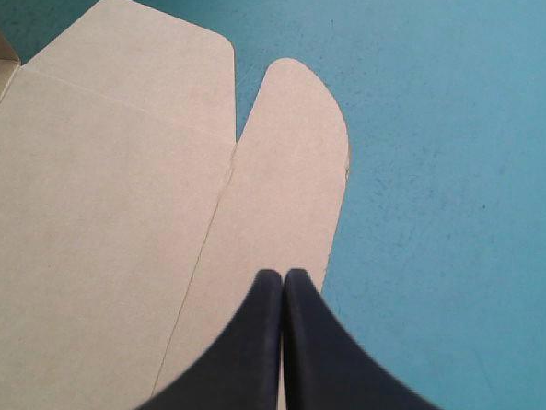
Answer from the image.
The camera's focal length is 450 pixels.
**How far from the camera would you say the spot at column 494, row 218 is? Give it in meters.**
It's about 0.392 meters away.

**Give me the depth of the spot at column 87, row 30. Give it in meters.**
Its depth is about 0.398 meters.

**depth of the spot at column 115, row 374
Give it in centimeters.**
It's about 32.5 centimeters away.

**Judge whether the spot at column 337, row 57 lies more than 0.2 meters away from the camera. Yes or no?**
Yes

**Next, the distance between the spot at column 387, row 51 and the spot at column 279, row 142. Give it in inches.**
That's roughly 5.6 inches.

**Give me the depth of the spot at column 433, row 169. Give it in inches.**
It's about 15.7 inches away.

